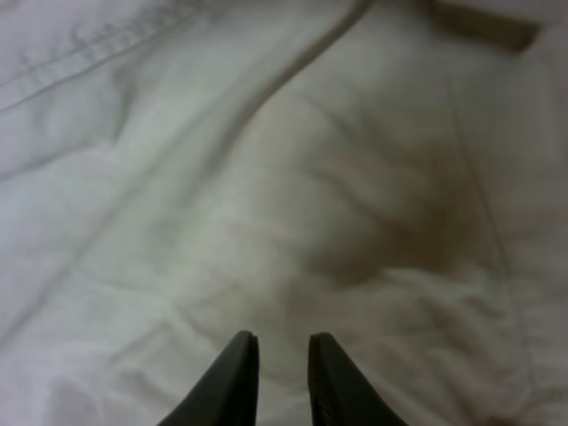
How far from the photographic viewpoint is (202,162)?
162 mm

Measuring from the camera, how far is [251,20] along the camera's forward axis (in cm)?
14.5

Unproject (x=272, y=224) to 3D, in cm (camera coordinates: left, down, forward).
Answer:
(0.5, 0.5, 15.7)

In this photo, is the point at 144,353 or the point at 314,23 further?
the point at 144,353

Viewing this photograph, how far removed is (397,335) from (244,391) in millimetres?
92

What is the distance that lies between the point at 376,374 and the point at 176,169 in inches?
4.70

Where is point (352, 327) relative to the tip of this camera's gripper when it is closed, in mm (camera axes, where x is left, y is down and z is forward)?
(-28, 12, 60)

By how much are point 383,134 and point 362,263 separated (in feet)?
0.161

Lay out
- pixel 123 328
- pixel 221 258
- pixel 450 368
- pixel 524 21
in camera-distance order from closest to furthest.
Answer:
pixel 524 21, pixel 450 368, pixel 221 258, pixel 123 328

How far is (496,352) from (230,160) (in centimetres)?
12.4

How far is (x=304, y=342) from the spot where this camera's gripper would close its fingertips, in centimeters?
7.1

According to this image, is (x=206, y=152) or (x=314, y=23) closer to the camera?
(x=314, y=23)

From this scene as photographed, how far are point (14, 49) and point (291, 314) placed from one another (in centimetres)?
18.0

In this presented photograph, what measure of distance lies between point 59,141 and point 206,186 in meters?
0.081

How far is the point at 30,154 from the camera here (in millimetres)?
189

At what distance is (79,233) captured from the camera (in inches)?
7.44

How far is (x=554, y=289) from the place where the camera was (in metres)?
0.130

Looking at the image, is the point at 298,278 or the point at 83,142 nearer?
the point at 298,278

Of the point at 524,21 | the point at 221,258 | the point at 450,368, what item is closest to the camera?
the point at 524,21

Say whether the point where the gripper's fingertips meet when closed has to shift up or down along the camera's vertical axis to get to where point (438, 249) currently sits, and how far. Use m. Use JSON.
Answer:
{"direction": "up", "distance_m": 0.021}

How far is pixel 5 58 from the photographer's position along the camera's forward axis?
0.183m

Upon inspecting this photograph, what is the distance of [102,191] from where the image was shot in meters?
0.180

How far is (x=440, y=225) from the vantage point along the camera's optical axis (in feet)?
0.451

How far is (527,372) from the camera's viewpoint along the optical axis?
0.452ft

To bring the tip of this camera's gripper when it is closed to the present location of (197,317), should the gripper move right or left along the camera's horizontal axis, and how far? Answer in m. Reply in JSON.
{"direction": "left", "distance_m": 0.039}

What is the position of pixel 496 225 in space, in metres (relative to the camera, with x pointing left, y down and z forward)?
(-0.073, 0.004, 0.132)

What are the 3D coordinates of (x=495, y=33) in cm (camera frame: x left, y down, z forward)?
(-6.8, -5.7, 12.2)
